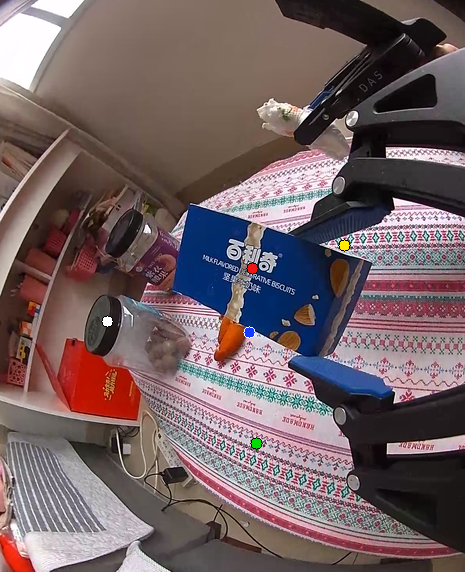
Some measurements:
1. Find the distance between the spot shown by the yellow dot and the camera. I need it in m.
0.296 meters
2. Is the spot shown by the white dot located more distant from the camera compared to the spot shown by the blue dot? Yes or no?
no
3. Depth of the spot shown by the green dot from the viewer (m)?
0.254 meters
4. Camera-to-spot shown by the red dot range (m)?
0.117 meters
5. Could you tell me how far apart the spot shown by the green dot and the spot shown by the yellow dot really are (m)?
0.286 meters
